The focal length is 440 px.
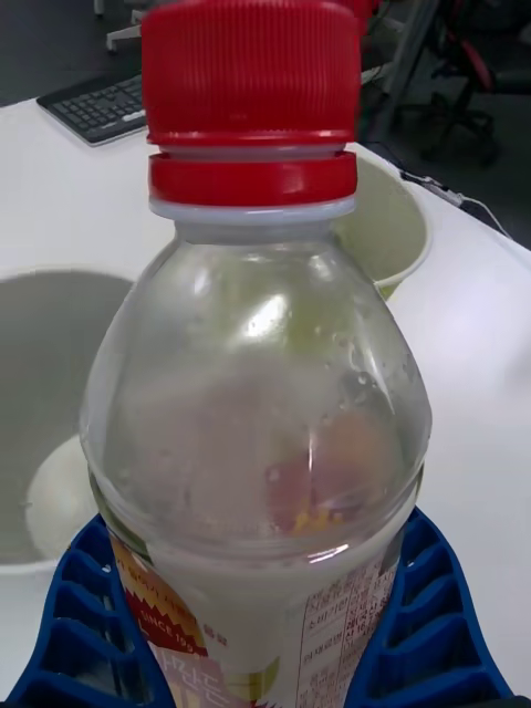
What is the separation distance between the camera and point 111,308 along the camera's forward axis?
34.7 centimetres

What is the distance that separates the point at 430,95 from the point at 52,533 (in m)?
3.18

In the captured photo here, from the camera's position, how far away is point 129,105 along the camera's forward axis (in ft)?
2.74

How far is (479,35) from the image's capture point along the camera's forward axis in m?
2.17

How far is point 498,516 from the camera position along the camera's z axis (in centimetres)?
49.3

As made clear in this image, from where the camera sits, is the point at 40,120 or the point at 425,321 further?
the point at 40,120

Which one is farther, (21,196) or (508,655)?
(21,196)

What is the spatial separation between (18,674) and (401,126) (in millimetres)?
2953

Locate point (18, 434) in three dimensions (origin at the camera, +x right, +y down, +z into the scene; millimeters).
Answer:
(-233, 74, 409)

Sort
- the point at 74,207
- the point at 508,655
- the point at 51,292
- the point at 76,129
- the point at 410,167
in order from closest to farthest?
the point at 51,292 < the point at 508,655 < the point at 74,207 < the point at 76,129 < the point at 410,167

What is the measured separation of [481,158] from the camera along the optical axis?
251.3 cm

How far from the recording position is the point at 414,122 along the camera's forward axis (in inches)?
103.70

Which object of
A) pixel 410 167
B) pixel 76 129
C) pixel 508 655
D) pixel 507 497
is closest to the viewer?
pixel 508 655

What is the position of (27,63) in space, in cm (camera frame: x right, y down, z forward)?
(-136.9, -169.4, 249.1)

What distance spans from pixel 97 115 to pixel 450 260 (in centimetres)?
69.4

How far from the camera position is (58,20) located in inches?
111.69

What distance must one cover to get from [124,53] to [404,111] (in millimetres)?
1771

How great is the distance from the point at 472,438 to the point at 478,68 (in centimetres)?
223.5

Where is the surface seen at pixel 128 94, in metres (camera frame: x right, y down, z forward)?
(-0.268, -0.520, 0.856)

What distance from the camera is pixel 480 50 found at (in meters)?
2.09

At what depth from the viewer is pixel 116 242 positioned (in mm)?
642

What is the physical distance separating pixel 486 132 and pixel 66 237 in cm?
275.4

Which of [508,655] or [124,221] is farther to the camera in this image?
[124,221]
